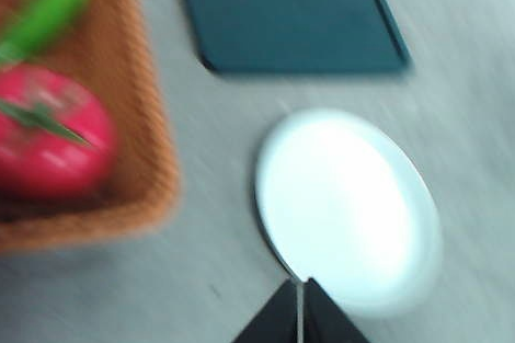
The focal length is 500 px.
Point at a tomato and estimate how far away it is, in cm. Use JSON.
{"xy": [25, 161], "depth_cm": 26.7}
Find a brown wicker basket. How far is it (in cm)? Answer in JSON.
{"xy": [103, 53], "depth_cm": 35.8}
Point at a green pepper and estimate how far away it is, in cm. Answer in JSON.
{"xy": [57, 0], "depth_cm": 35.0}
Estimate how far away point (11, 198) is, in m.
0.292
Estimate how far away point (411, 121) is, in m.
0.558
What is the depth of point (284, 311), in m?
0.103
